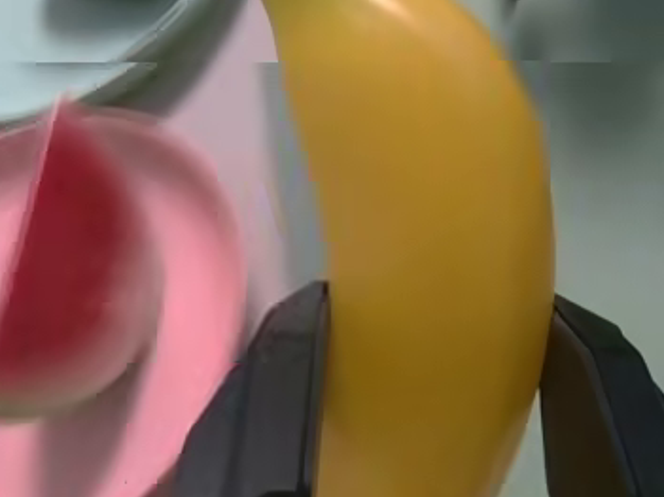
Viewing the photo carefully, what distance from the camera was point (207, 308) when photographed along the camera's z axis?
0.302m

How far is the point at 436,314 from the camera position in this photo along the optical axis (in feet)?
0.351

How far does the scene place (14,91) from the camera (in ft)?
1.329

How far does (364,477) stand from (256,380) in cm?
3.6

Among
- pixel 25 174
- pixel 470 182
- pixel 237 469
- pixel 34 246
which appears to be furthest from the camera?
pixel 25 174

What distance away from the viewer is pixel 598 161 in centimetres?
29.2

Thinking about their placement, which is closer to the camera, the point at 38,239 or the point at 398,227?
the point at 398,227

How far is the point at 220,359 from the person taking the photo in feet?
0.931

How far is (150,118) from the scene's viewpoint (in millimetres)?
370

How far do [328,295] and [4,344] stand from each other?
0.538ft

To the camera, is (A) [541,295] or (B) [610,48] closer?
(A) [541,295]

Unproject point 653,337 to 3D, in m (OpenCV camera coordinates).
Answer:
(0.112, 0.031, 0.254)

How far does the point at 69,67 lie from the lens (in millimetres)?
402

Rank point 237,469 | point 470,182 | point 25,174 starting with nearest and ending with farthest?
point 237,469
point 470,182
point 25,174

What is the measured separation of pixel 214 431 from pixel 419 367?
0.117 feet

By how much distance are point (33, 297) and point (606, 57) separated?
24.3 centimetres

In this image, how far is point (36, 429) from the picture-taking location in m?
0.307

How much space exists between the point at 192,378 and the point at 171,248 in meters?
0.063

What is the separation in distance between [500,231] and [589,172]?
0.673ft

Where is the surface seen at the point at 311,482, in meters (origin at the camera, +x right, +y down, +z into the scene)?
(-0.002, 0.025, 0.080)

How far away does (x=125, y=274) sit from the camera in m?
0.293

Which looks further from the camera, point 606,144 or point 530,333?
point 606,144

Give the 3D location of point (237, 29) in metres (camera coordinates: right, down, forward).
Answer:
(-0.047, -0.109, 0.379)
